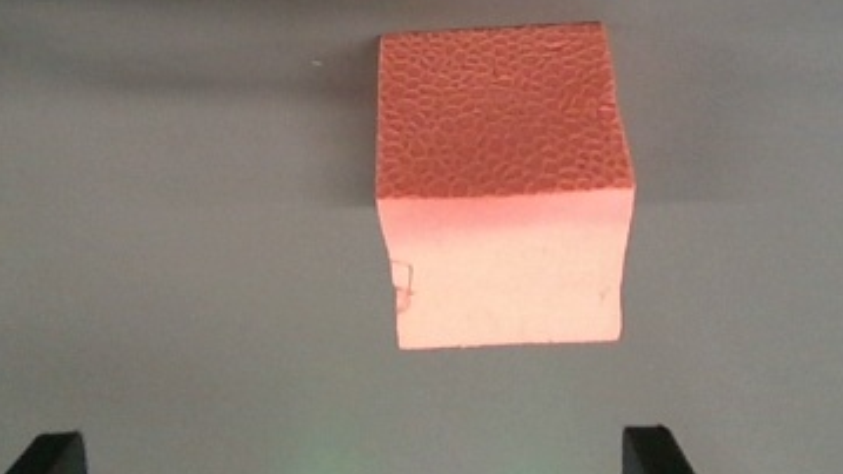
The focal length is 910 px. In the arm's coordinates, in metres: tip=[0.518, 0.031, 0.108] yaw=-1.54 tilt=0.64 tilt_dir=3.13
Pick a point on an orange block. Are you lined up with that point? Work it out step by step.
Orange block: pixel (501, 156)
Going straight down, the gripper lands at: (376, 169)
Offset right in the image ≈ 0.029 m
Offset up in the image ≈ 0.005 m
Image right, in the arm's axes = (cos(yaw), sin(yaw)) = (cos(-1.54), sin(-1.54)) = (0.031, -1.000)
Image up, in the arm's axes = (-sin(yaw), cos(yaw)) = (1.000, 0.031)
Move = offset right * image right + offset up * image up = 0.029 * (0.031, -1.000) + 0.005 * (1.000, 0.031) = (0.006, -0.029) m
New position = tip + move = (0.518, 0.031) + (0.006, -0.029) = (0.524, 0.002) m
Distance to move = sqrt(0.006^2 + (-0.029)^2) = 0.030 m
Lined up (within 0.02 m)? 0.030 >= 0.02, so no
